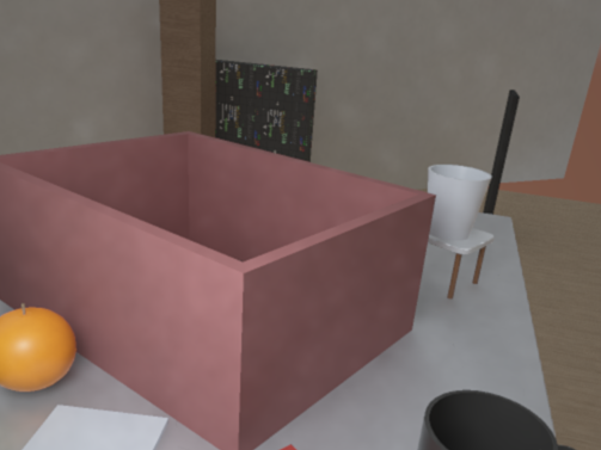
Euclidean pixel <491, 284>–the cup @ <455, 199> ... 16.8 centimetres
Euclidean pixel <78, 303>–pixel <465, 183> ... 47.6 centimetres
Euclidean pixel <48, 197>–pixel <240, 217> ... 30.2 centimetres
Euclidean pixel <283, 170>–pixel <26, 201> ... 30.0 centimetres
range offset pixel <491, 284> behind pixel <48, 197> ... 27.9 centimetres
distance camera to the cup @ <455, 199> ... 72.0 centimetres
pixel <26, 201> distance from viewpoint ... 55.7 centimetres
